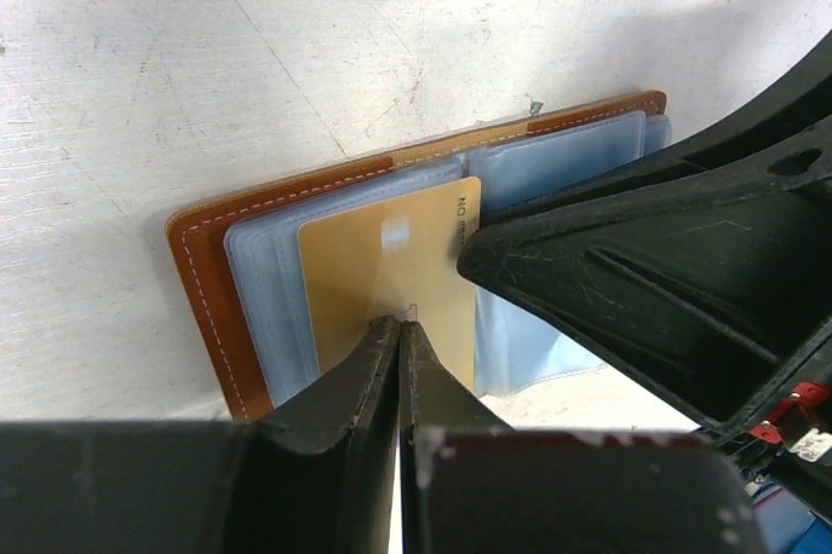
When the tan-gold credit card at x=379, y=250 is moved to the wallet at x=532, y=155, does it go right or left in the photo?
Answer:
Right
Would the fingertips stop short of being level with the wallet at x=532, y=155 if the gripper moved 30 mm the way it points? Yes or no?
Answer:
Yes
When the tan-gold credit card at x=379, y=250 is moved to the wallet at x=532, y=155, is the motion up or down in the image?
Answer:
Up
